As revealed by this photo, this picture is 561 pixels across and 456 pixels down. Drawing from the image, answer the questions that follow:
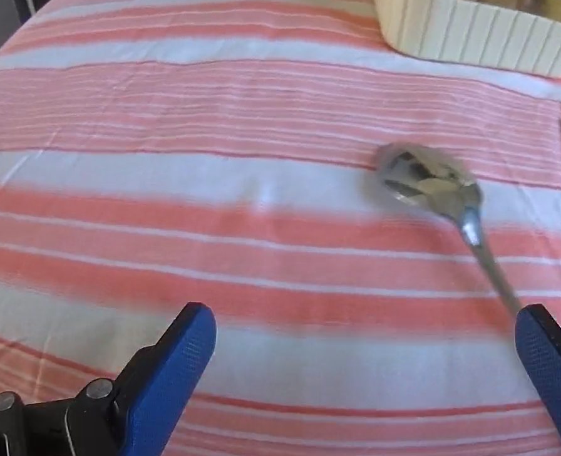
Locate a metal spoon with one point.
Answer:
(429,175)

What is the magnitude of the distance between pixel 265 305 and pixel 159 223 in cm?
6.0

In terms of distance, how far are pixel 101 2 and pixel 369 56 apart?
27.1 cm

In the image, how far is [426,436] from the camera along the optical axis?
110 millimetres

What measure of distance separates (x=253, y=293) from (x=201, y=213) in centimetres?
4.4

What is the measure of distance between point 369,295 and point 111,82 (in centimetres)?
20.6

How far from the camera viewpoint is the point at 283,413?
119 mm

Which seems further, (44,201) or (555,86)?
(555,86)

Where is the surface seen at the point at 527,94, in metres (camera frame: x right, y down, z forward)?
(0.161, -0.089, 0.207)

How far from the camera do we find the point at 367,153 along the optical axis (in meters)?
0.180

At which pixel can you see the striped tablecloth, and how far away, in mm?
(178, 160), 183 mm

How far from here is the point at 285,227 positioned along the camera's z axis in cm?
16.0

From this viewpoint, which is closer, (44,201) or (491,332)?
(491,332)

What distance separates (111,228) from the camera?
0.163m

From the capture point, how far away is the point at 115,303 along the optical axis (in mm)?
144

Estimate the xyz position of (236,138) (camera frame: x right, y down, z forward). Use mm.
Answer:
(-23, -44, 189)

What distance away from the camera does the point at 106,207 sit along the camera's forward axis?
170 mm

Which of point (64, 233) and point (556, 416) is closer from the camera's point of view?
point (556, 416)

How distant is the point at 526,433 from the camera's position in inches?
4.09
